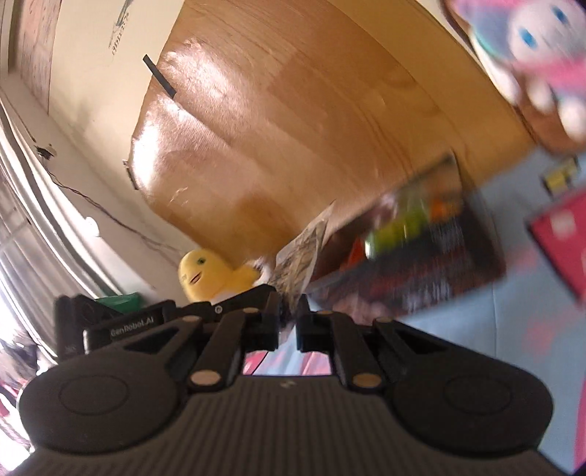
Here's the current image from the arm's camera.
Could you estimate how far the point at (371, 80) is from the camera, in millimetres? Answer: ~325 mm
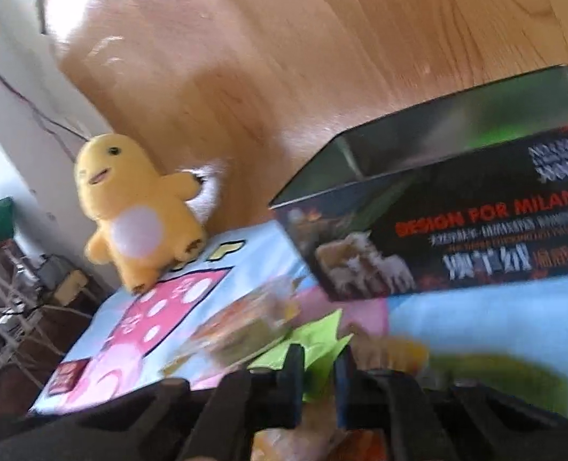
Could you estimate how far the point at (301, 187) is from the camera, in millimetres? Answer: ~282 mm
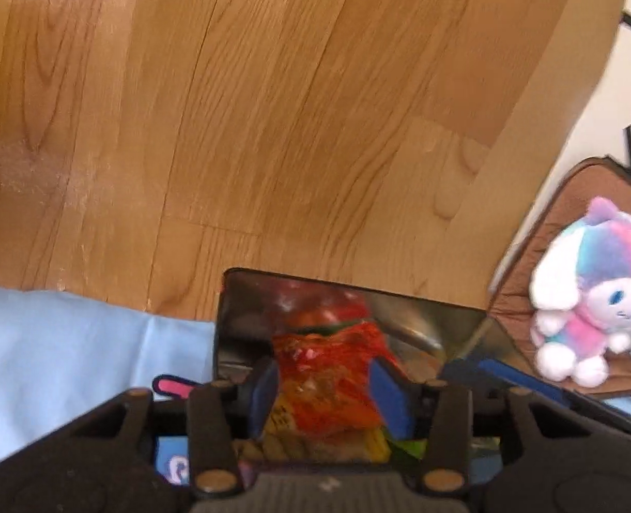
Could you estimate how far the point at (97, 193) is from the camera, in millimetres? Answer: ~271 mm
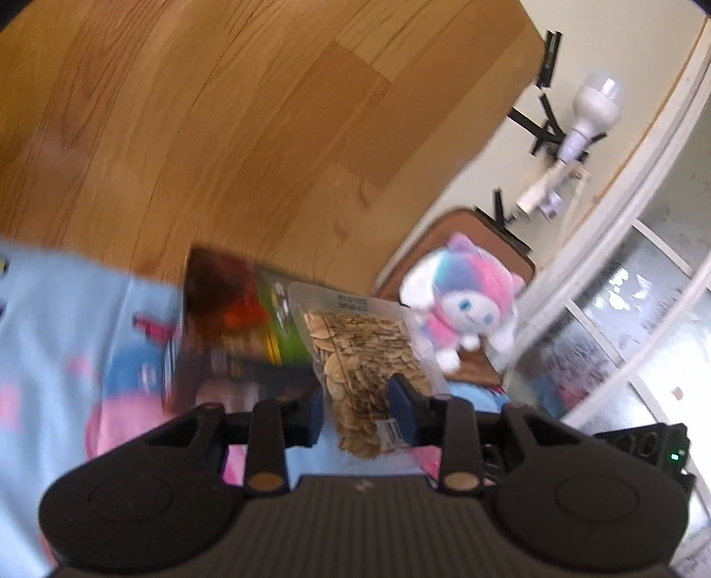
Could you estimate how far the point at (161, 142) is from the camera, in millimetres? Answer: ~269 mm
